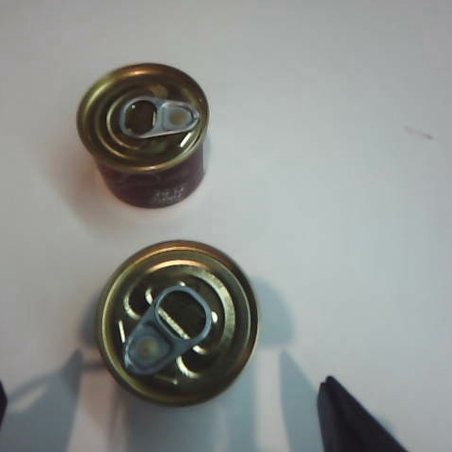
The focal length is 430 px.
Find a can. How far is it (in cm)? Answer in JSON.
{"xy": [143, 115], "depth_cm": 18.2}
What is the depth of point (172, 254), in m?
0.155
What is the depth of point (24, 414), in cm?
16.9
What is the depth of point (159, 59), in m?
0.242
